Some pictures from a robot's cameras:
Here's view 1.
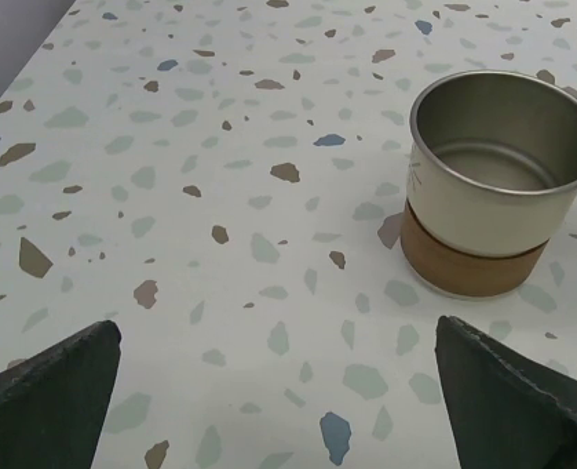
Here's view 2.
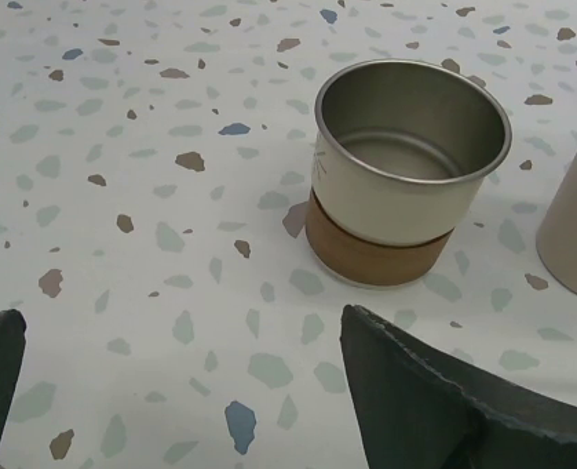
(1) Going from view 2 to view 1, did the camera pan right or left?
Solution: left
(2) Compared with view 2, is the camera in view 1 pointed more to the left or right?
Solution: left
